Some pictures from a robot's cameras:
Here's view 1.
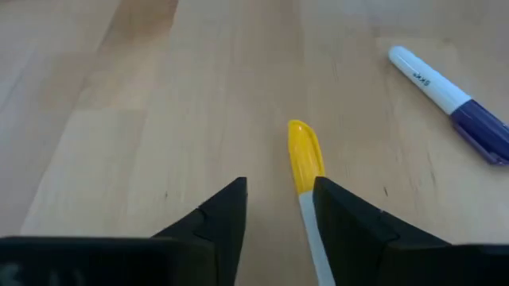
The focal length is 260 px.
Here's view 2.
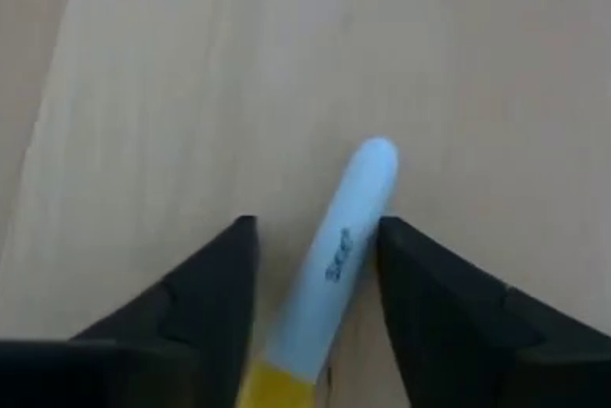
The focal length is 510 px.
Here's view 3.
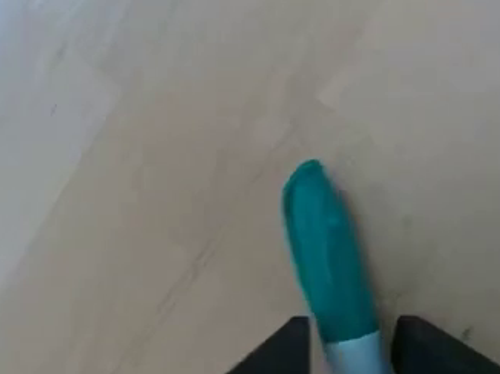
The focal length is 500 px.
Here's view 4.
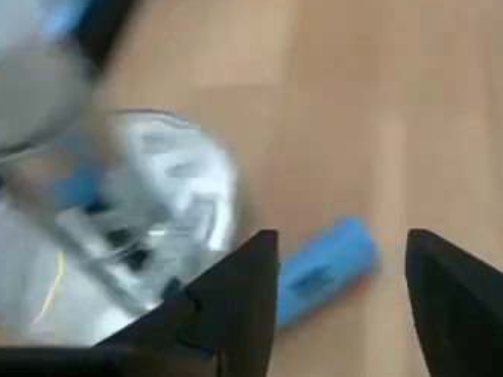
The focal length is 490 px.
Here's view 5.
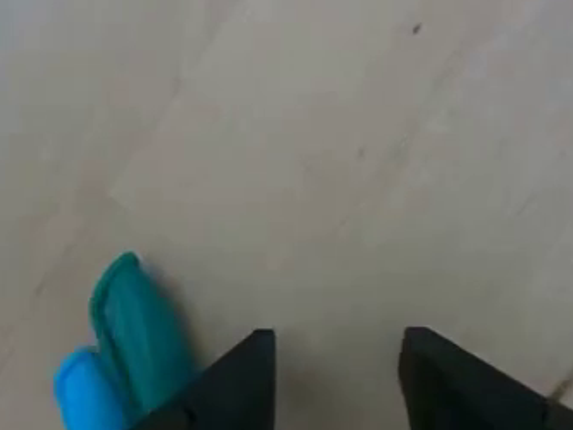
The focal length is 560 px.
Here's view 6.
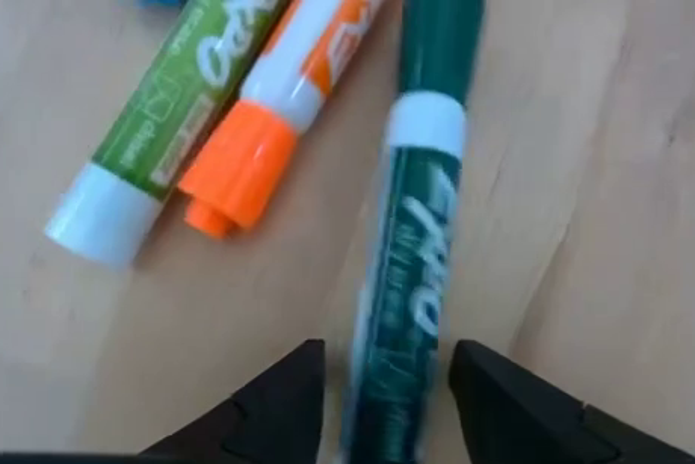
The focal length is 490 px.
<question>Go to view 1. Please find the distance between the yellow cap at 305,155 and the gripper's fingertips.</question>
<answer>2.2 centimeters.</answer>
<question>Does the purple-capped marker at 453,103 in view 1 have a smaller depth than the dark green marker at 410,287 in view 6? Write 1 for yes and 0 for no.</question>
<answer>0</answer>
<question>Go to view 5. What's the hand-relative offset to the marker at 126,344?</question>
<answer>3.9 centimeters left, 0.2 centimeters up, 0.0 centimeters forward.</answer>
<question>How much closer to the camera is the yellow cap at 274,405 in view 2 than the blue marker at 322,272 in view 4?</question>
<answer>7.4 centimeters.</answer>
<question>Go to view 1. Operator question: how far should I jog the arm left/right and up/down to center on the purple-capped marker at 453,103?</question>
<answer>9.2 centimeters right, 3.1 centimeters up.</answer>
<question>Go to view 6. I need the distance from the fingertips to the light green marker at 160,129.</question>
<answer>7.0 centimeters.</answer>
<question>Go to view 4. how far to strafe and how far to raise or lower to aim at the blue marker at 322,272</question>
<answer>0.4 centimeters left, 3.3 centimeters down.</answer>
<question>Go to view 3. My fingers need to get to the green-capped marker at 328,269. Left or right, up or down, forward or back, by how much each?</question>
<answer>0.3 centimeters left, 1.9 centimeters up, 0.6 centimeters back.</answer>
